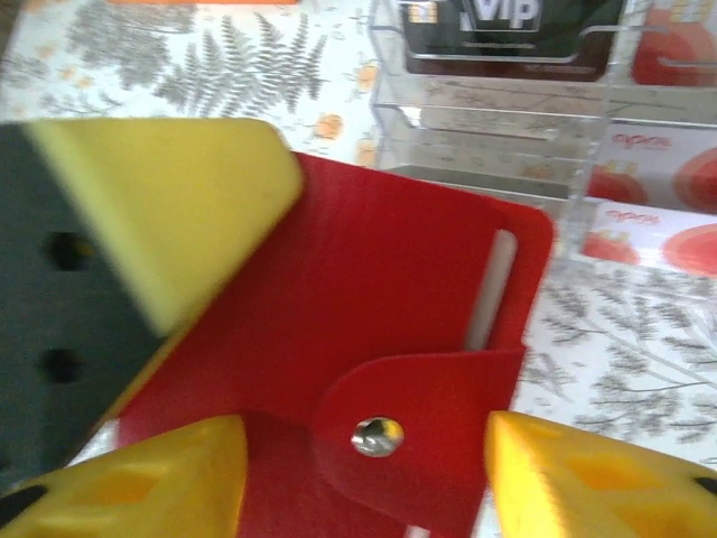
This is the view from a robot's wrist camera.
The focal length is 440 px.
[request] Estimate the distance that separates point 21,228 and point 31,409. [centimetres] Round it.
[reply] 3
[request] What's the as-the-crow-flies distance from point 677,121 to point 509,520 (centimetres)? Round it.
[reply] 17
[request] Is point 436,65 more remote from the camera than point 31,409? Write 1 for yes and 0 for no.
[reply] 1
